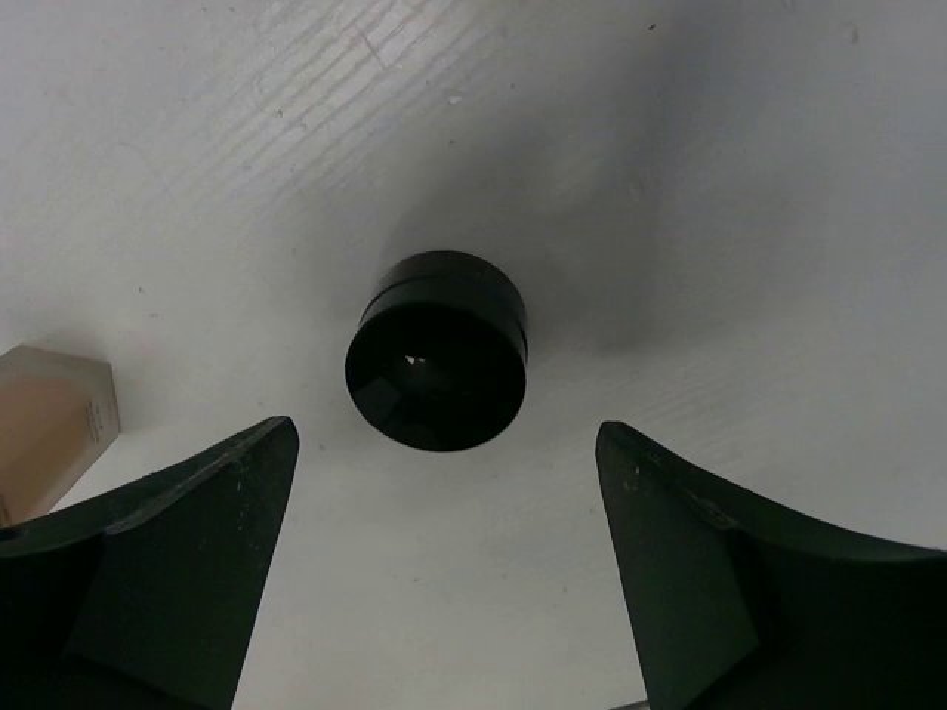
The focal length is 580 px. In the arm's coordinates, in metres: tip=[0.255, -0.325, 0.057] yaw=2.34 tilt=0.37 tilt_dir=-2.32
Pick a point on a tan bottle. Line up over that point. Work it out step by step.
Tan bottle: pixel (56, 398)
Going straight down, the gripper lands at: (446, 430)
Error right in the image ≈ -0.118 m
Error up in the image ≈ -0.004 m
Image right, in the arm's axes = (cos(yaw), sin(yaw)) = (cos(2.34), sin(2.34)) = (-0.696, 0.718)
Image up, in the arm's axes = (-sin(yaw), cos(yaw)) = (-0.718, -0.696)
Move = error right * image right + error up * image up = -0.118 * (-0.696, 0.718) + (-0.004) * (-0.718, -0.696) = (0.085, -0.082) m
Target = tip + move = (0.255, -0.325) + (0.085, -0.082) = (0.340, -0.407) m
Distance to move = sqrt(0.085^2 + (-0.082)^2) = 0.118 m
Lined up already (within 0.02 m)? 0.118 >= 0.02, so no
